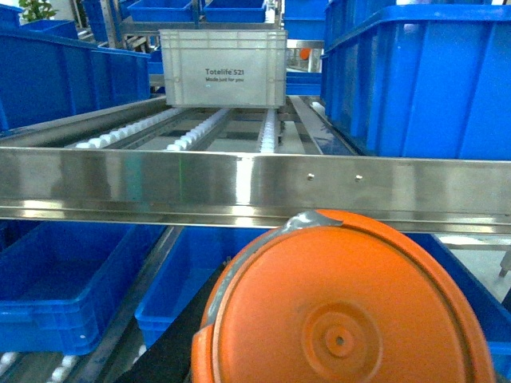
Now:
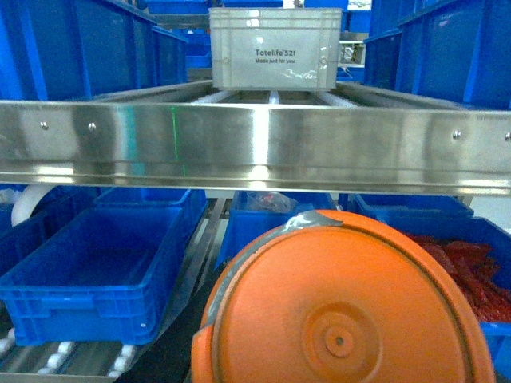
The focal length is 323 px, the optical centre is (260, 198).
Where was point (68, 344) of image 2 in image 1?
[11, 355]
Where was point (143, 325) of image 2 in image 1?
[82, 336]
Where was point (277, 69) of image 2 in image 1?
[227, 88]
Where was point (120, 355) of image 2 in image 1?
[60, 365]
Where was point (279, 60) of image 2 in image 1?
[229, 78]
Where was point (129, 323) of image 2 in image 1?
[68, 335]
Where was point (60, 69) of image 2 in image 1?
out of view
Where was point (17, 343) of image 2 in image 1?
out of view
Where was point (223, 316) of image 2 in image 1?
moved
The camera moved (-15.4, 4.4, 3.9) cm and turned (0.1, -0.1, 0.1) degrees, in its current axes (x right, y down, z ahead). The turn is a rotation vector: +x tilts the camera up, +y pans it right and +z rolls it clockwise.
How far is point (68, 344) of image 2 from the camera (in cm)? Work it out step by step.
In image 1: (11, 355)
Lens distortion: small
Corrected for the turn = (11, 355) rotated by (-0.1, 0.1, -0.1) degrees = (12, 356)
Parallax in x = 12 - 68 = -56 px
Pixels from centre = 12 - 260 = -248 px
Depth = (focal length * move right - pixels from centre * move ahead) / parallax = (323 * (-15.4) - (-248) * 3.9) / (-56) = (-4974.2 - (-967.2)) / (-56) = -4007 / (-56) = 71.6 cm
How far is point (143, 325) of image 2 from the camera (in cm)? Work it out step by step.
In image 1: (82, 336)
Lens distortion: small
Corrected for the turn = (82, 336) rotated by (-0.1, 0.1, -0.1) degrees = (83, 337)
Parallax in x = 83 - 143 = -60 px
Pixels from centre = 83 - 260 = -177 px
Depth = (focal length * move right - pixels from centre * move ahead) / parallax = (323 * (-15.4) - (-177) * 3.9) / (-60) = (-4974.2 - (-690.3)) / (-60) = -4283.9 / (-60) = 71.4 cm
